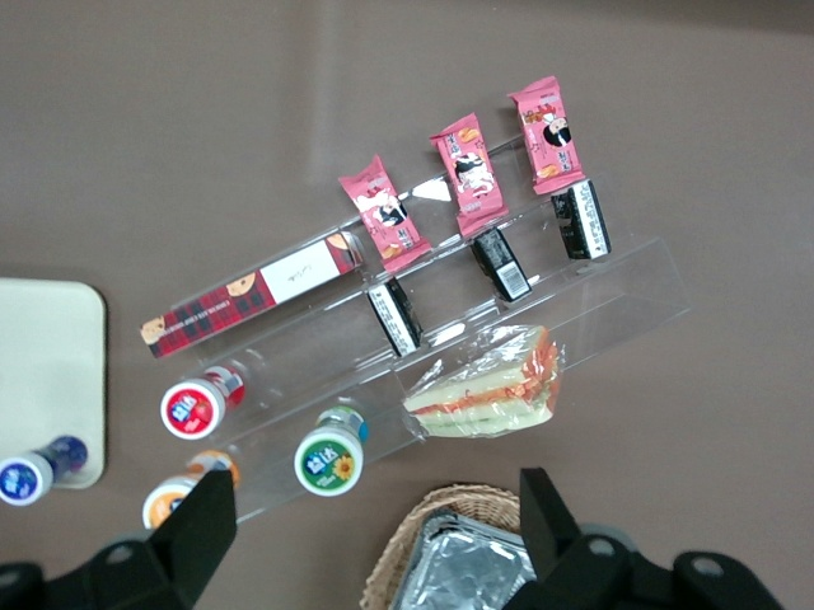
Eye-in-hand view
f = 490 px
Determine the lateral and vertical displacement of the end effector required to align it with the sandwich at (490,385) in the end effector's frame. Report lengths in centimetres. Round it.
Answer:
Shift 7 centimetres right and 4 centimetres down.
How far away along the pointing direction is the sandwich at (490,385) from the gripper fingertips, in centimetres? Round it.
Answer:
24 centimetres forward.
